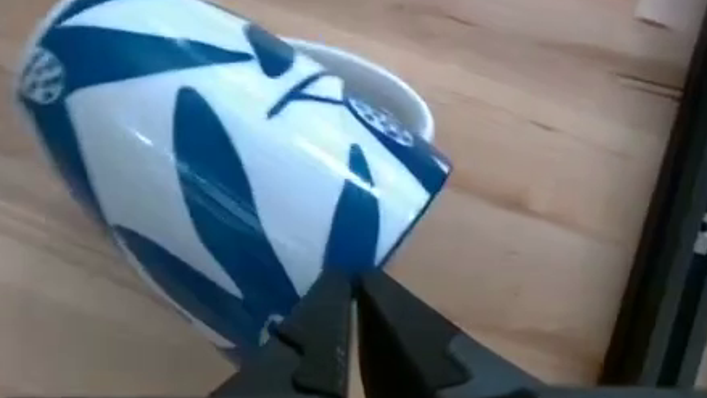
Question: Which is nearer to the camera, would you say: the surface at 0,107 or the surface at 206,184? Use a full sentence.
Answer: Out of the surface at 0,107 and the surface at 206,184, closest to the camera is the surface at 206,184.

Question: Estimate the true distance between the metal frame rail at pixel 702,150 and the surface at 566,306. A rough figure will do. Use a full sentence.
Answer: A straight line from the metal frame rail at pixel 702,150 to the surface at 566,306 would be 76 mm long.

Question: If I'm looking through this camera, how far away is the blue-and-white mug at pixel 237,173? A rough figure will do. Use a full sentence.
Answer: In this image, the depth of the blue-and-white mug at pixel 237,173 is roughly 119 mm.

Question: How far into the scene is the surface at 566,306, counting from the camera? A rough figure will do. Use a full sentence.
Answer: In camera coordinates, the surface at 566,306 has a depth of 213 mm.

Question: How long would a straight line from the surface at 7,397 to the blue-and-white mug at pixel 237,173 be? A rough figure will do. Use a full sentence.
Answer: The actual distance between the surface at 7,397 and the blue-and-white mug at pixel 237,173 is close to 150 mm.

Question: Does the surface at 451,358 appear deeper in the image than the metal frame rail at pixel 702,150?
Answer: No.

